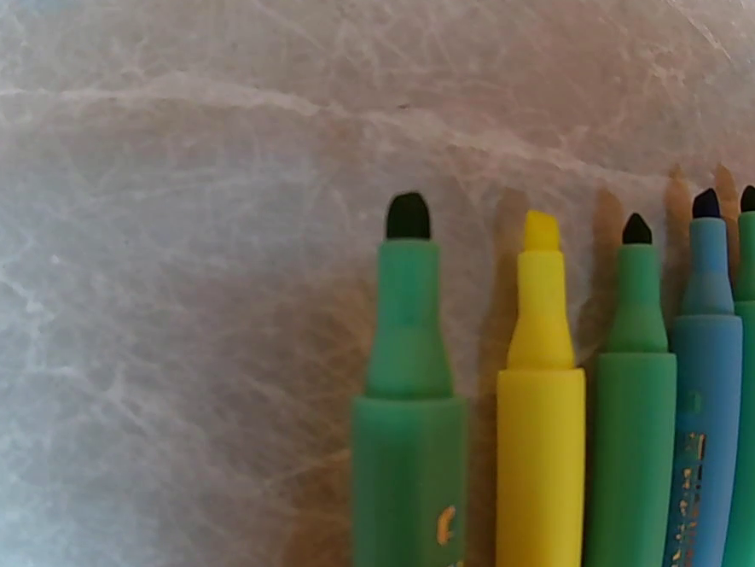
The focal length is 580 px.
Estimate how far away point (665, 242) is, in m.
0.107
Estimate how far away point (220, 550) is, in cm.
8.9
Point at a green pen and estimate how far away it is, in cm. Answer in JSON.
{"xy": [409, 435], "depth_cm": 6.4}
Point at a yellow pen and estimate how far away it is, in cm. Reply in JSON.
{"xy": [542, 384], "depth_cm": 8.8}
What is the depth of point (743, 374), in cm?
9.5
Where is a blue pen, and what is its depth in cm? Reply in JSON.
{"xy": [705, 338], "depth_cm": 9.3}
